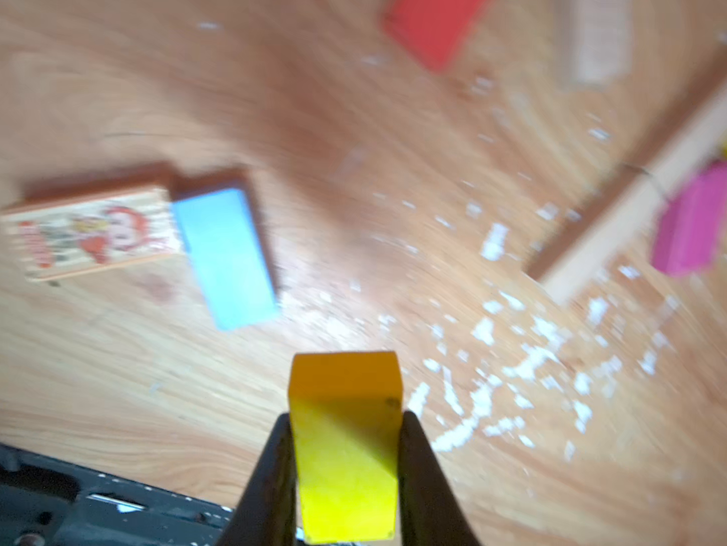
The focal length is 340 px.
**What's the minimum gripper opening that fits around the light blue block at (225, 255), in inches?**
About 1.2 inches.

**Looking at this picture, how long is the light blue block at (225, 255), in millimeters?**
About 61 millimeters.

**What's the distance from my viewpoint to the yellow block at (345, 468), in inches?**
About 3.5 inches.

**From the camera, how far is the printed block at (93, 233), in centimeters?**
About 13.4 centimeters.

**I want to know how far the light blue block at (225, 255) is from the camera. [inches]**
About 5.8 inches.

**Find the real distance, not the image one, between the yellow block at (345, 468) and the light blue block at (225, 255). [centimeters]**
About 9.3 centimeters.

